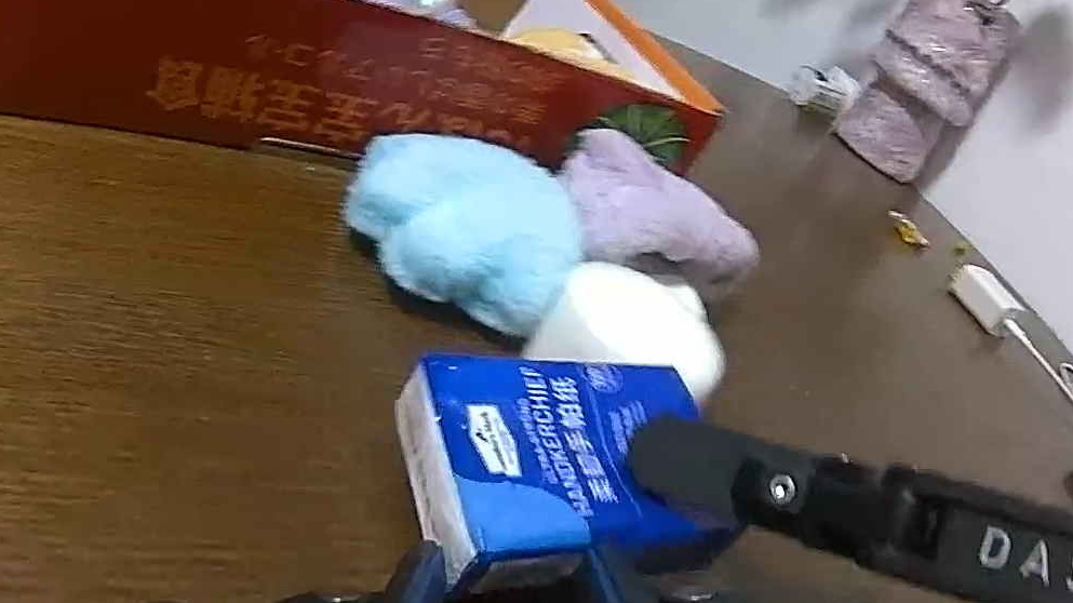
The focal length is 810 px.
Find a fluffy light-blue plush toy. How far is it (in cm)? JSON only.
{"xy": [470, 226], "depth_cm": 25.5}
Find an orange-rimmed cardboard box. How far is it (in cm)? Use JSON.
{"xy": [44, 26], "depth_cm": 22.3}
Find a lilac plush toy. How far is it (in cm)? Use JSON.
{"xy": [639, 216], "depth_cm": 28.7}
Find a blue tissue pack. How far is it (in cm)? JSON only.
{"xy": [512, 451], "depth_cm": 17.2}
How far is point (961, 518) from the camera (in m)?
0.120
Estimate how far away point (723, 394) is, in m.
0.310
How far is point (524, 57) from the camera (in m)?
0.295
